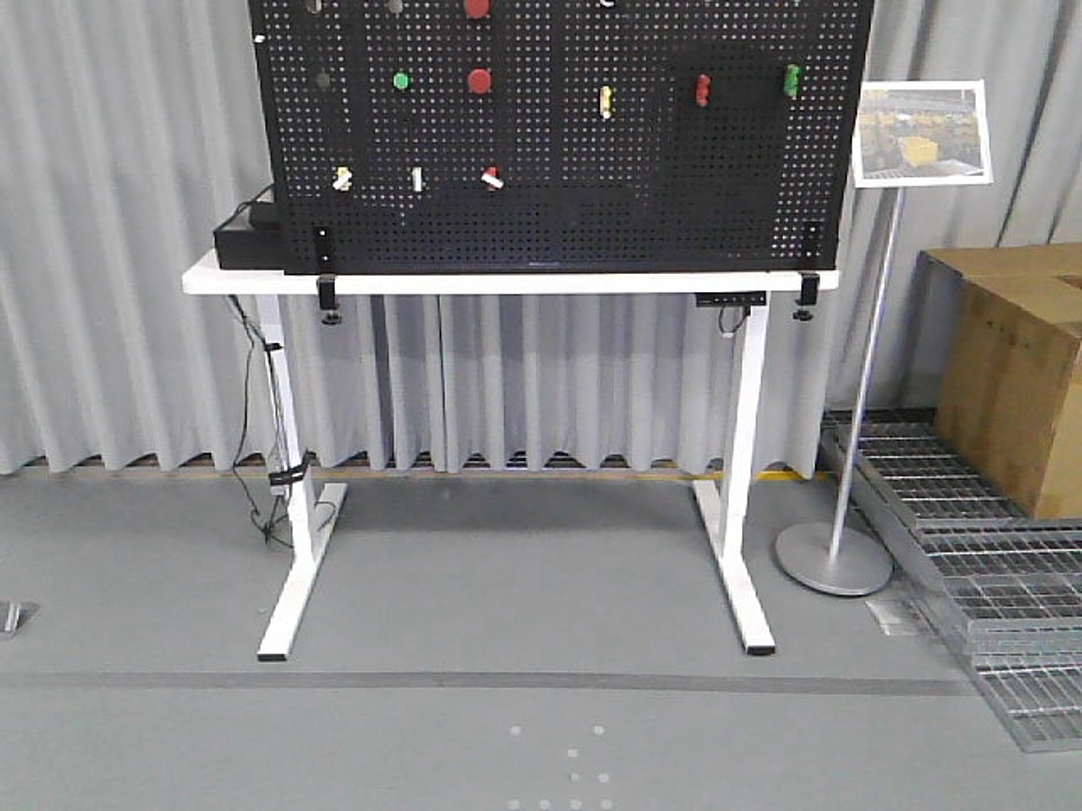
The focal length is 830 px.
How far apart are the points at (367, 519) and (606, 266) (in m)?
1.121
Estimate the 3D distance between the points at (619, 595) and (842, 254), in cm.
106.9
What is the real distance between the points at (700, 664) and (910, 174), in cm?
109.7
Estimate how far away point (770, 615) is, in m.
1.912
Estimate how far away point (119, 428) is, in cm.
242.5
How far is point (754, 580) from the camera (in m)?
2.040
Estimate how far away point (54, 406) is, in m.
2.384
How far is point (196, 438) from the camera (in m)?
2.542
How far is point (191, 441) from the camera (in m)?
2.530
